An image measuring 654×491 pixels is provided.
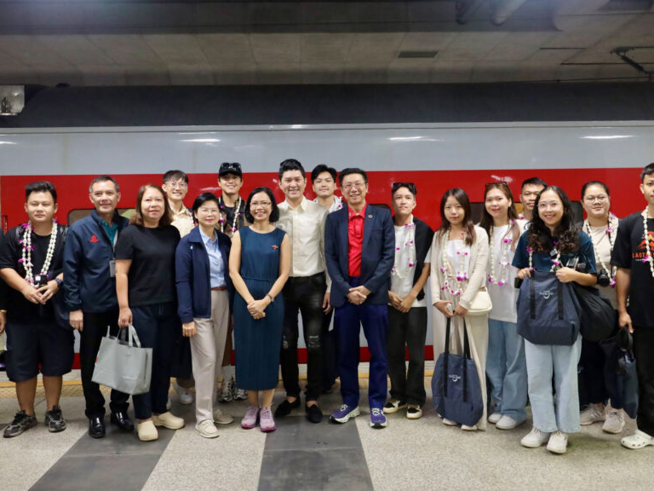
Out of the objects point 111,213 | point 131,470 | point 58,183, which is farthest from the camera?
point 58,183

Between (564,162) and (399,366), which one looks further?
(564,162)

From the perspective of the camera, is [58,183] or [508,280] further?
[58,183]

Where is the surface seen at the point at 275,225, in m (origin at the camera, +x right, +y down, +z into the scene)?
(-0.42, -0.16, 4.32)

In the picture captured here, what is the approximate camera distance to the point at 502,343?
169 inches

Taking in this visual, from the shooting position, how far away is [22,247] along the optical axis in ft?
12.9

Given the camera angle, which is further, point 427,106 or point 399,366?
point 427,106

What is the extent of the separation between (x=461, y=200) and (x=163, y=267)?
2307mm

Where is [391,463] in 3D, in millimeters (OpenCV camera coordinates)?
(423, 1434, 3523)

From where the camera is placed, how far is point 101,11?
5.94 meters

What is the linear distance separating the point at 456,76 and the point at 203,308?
5.80m

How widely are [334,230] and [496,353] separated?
1637mm

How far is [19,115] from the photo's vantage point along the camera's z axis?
5373 millimetres

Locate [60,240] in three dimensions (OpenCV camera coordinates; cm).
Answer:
(-204, -4, 402)

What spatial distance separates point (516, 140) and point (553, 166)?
0.47m

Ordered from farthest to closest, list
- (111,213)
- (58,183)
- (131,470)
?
1. (58,183)
2. (111,213)
3. (131,470)

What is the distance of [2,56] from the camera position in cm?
675

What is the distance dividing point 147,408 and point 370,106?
3.55 meters

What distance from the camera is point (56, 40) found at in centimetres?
625

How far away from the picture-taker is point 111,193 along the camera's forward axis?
13.1 feet

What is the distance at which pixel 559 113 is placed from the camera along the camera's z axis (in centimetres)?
564

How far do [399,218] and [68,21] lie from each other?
4.51 m

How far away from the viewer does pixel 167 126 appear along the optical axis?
5.35m
